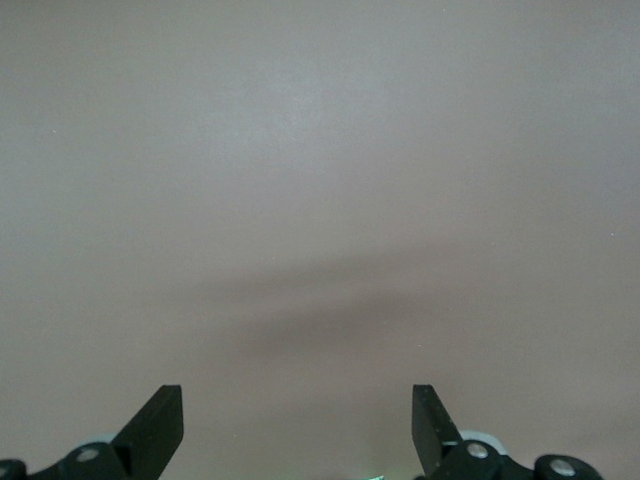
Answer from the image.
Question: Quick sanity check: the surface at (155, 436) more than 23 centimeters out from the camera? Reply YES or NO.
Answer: NO

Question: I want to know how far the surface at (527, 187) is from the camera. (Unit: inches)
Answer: 22.9 inches from the camera.

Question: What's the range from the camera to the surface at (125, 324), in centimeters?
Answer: Roughly 59.8 centimeters.

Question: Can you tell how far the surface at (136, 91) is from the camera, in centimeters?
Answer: About 54.2 centimeters from the camera.

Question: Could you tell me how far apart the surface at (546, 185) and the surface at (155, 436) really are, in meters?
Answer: 0.620 meters

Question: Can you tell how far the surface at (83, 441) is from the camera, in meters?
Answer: 0.629 meters or so.

